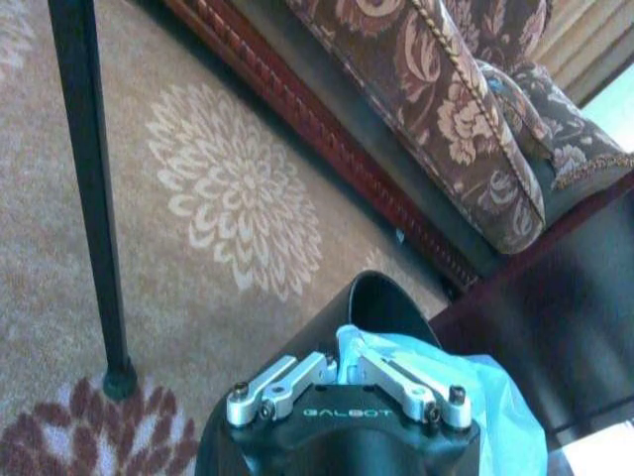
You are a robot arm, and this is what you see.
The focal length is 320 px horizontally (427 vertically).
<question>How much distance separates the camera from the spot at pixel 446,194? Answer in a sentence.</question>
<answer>The distance from the camera to the spot at pixel 446,194 is 0.931 m.</answer>
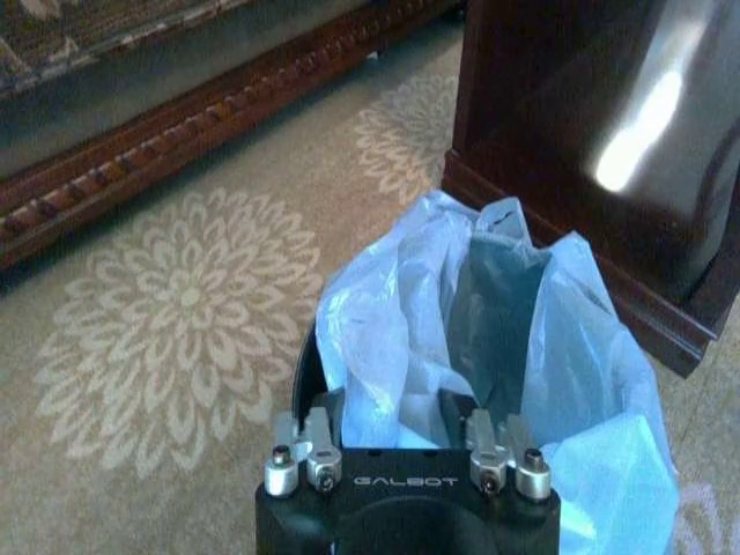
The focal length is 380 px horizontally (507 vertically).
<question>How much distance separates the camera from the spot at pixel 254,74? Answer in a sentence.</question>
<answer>The distance from the camera to the spot at pixel 254,74 is 0.714 m.</answer>
